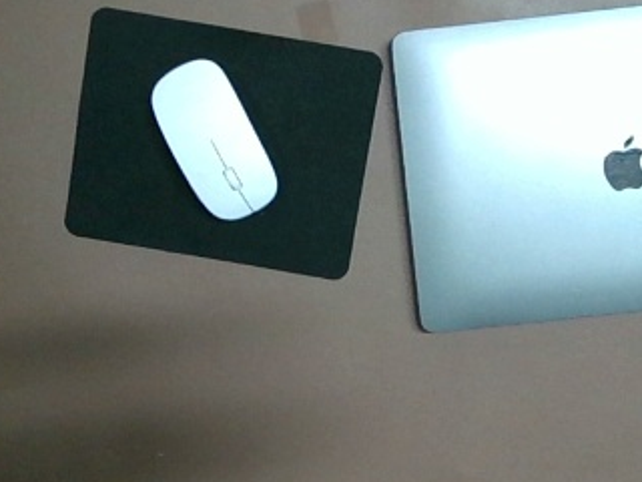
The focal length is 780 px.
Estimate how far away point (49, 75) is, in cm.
54.3
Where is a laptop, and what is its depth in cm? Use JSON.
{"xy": [630, 159], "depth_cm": 53.6}
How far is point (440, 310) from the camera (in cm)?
55.2
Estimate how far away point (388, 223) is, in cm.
55.1
